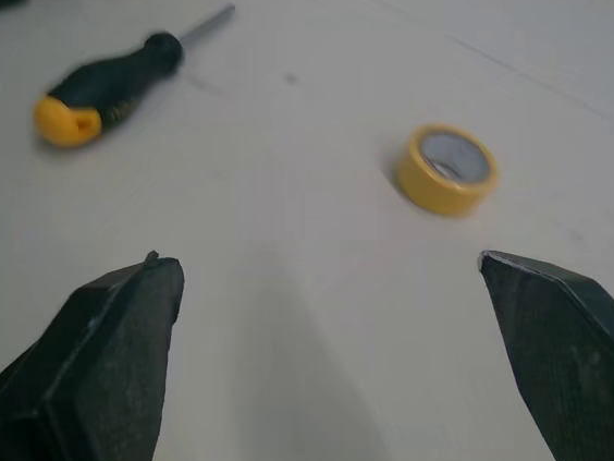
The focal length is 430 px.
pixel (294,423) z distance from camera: 12.4 centimetres
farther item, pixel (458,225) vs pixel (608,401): pixel (458,225)
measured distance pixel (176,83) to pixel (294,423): 16.5 centimetres
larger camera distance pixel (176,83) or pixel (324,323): pixel (176,83)
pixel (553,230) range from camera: 21.1 centimetres
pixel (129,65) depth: 18.8 centimetres
